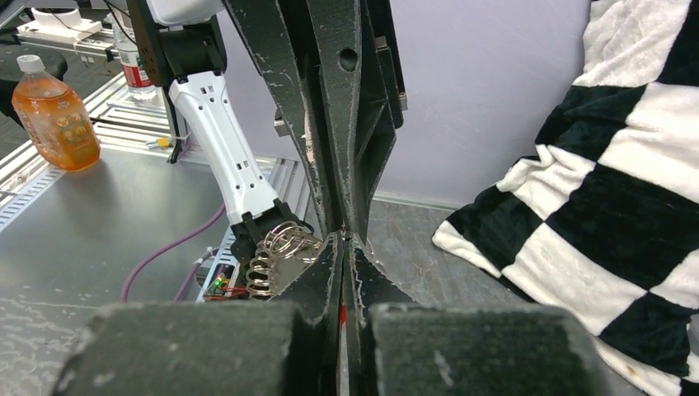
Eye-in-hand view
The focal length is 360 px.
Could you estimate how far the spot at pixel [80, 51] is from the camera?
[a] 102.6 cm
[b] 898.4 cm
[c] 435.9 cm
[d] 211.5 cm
a

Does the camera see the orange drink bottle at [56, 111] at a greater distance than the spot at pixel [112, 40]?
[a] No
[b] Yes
a

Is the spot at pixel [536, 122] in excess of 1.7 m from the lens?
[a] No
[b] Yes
a

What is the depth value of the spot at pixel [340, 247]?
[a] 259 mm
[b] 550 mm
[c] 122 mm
c

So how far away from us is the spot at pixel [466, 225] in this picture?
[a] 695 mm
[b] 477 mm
a

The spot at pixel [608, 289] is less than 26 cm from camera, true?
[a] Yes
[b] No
b

